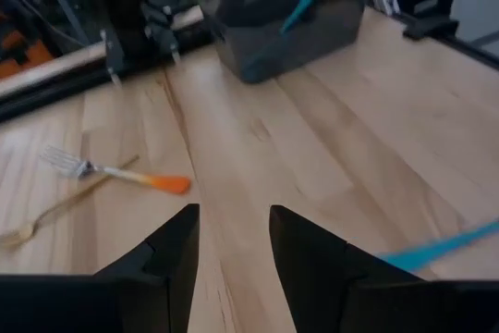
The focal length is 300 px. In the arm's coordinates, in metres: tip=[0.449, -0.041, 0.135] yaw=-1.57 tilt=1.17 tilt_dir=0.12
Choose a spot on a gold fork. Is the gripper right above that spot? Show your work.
Gold fork: pixel (10, 240)
Where the gripper would land: below the image
Error right in the image: about -0.269 m
Error up in the image: about 0.112 m
Image right, in the arm's axes = (cos(yaw), sin(yaw)) = (cos(-1.57), sin(-1.57)) = (0.001, -1.000)
Image up, in the arm's axes = (-sin(yaw), cos(yaw)) = (1.000, 0.001)
Move = error right * image right + error up * image up = -0.269 * (0.001, -1.000) + 0.112 * (1.000, 0.001) = (0.112, 0.269) m
New position = tip + move = (0.449, -0.041) + (0.112, 0.269) = (0.561, 0.228) m
Distance to move = sqrt(0.112^2 + 0.269^2) = 0.291 m
Lined up (within 0.02 m)? 0.291 >= 0.02, so no
